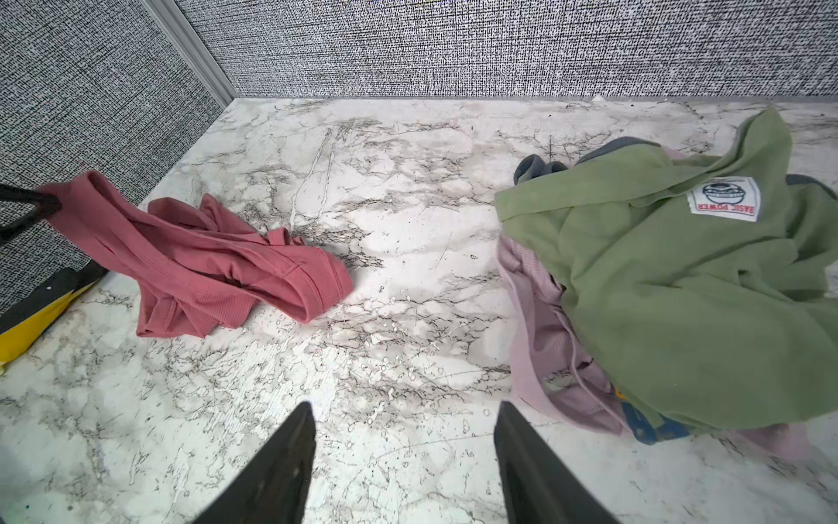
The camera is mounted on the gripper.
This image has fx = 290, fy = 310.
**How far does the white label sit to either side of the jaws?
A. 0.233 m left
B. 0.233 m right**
B. 0.233 m right

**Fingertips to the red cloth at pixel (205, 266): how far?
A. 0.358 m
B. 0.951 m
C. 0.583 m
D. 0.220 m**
A. 0.358 m

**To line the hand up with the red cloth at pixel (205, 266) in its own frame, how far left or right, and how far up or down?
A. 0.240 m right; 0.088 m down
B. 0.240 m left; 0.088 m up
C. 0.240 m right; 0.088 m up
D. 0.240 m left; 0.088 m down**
D. 0.240 m left; 0.088 m down

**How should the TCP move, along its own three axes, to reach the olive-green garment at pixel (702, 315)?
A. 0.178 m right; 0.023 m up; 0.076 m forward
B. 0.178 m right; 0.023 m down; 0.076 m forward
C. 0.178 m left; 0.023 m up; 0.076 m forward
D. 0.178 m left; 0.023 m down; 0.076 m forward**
B. 0.178 m right; 0.023 m down; 0.076 m forward

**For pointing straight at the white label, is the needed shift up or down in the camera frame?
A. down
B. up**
B. up

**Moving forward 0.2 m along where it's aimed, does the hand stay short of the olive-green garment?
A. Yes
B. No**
B. No

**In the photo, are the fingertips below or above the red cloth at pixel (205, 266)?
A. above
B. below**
B. below

